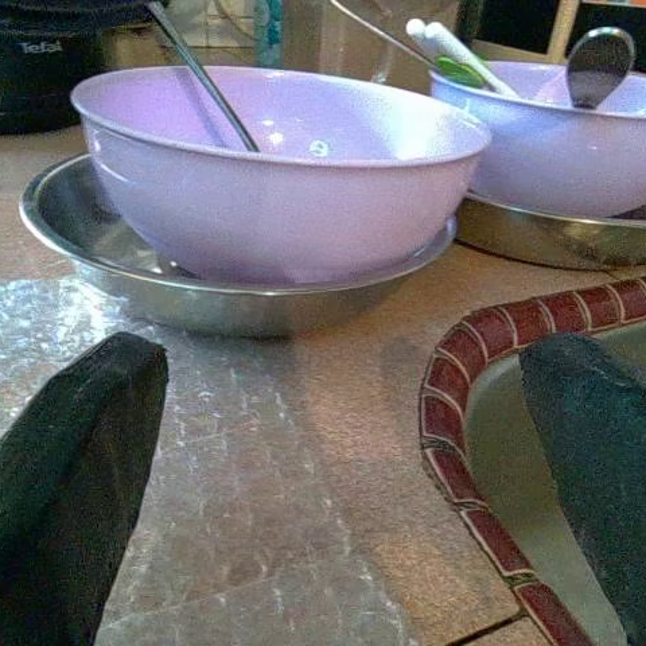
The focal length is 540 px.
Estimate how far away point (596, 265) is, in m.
0.230
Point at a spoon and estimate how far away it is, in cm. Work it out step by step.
Pixel: (599, 63)
Opposite edges: (576, 44), (617, 85)
Apparent span = √((617 − 576)² + (85 − 44)²) = 58 px
Real span ≈ 2.1 cm
Distance = focal length × real span ÷ apparent span = 540 × 2.1 ÷ 58 = 19.6 cm
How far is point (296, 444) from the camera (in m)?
0.143
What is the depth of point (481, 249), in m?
0.249
